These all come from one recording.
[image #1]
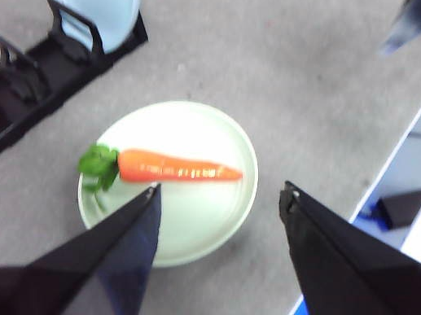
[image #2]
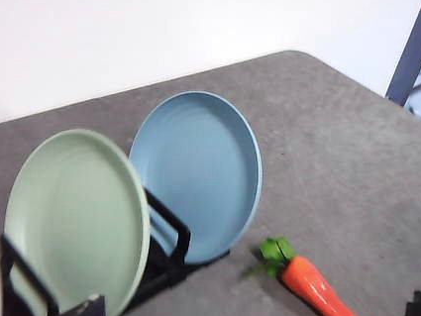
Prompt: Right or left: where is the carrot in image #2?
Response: Right

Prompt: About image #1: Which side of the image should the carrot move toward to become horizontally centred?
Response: Right

